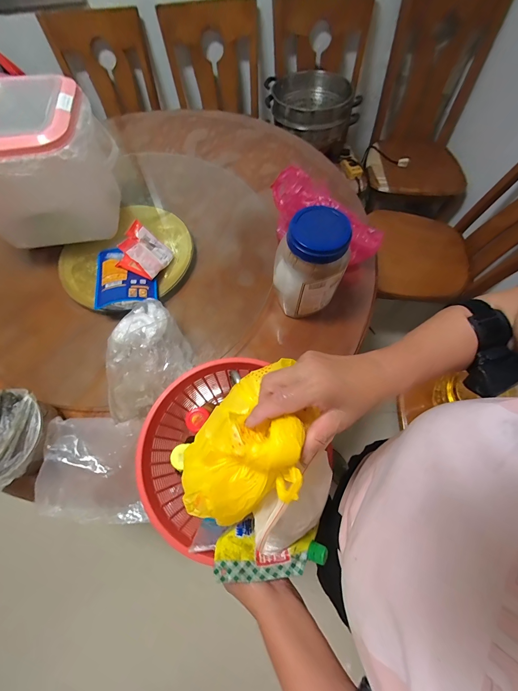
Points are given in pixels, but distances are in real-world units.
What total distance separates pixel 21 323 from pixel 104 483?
413mm

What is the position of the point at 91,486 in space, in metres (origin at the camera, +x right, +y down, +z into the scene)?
(-0.297, 0.251, 0.499)

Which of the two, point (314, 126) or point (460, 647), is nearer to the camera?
point (460, 647)

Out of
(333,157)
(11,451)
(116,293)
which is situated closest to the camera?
(11,451)

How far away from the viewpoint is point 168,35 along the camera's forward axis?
1047mm

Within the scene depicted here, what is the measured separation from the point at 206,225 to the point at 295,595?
766 millimetres

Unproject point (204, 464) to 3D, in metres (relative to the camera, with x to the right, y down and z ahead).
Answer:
(-0.058, 0.127, 0.301)

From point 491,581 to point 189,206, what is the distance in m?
0.837

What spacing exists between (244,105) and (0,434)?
1.490m

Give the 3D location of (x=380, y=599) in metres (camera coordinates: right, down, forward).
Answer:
(0.092, 0.192, 0.212)

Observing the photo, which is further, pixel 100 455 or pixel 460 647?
pixel 100 455

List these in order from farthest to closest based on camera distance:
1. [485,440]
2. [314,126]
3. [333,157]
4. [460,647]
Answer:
[333,157] → [314,126] → [485,440] → [460,647]

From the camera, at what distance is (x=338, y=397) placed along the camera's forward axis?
25.6cm

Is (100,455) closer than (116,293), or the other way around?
(100,455)

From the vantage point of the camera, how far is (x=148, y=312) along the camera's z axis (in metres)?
0.575

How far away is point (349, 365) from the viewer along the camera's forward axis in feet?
0.918

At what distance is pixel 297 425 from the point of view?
0.857 ft

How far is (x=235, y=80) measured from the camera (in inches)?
46.07

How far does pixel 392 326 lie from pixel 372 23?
1175 millimetres

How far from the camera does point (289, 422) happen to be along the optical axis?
10.21 inches

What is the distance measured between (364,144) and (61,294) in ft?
4.920

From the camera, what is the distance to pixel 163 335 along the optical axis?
529mm

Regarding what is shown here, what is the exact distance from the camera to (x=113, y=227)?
690 millimetres
